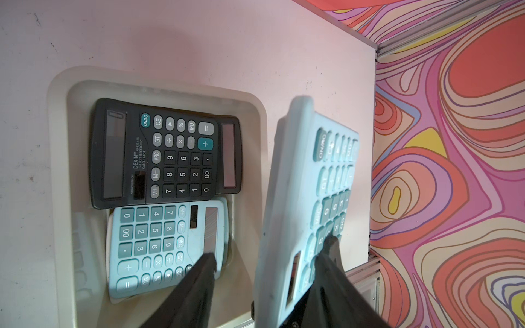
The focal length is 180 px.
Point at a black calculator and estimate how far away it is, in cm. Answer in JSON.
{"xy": [166, 155], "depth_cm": 25.3}
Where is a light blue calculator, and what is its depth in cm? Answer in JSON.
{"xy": [163, 236], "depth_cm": 26.8}
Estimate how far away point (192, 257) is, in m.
0.286
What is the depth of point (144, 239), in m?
0.257
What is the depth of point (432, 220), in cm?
55.6
